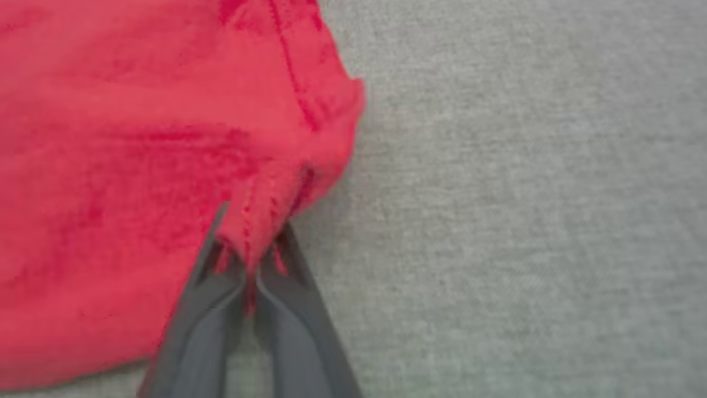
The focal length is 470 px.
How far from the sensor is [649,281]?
0.372ft

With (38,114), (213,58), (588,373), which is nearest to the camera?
(588,373)

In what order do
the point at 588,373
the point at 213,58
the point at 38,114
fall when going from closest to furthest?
the point at 588,373 < the point at 38,114 < the point at 213,58

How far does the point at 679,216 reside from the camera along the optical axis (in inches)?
4.78

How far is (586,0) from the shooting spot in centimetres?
16.4

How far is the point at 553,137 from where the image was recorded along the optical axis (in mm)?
133

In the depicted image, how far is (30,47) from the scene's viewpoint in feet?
0.470

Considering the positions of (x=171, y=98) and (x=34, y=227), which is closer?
(x=34, y=227)

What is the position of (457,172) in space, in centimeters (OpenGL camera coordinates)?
(2.6, 0.7, -12.6)

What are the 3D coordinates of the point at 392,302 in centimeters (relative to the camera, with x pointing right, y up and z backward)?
(0.8, -2.3, -10.9)

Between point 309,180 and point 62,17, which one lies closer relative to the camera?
point 309,180

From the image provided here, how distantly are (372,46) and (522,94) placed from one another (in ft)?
0.153

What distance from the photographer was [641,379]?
10.3cm

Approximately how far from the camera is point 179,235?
114mm

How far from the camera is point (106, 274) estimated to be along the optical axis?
107mm

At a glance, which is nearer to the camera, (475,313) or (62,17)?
(475,313)

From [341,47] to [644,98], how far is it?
85 mm

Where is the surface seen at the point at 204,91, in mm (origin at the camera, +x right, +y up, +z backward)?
(-46, 33, -136)

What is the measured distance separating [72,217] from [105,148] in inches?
0.87

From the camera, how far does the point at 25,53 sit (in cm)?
14.1

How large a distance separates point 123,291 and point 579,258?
106 millimetres

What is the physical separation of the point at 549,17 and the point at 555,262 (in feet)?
0.284

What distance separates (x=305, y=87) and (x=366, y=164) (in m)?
0.032
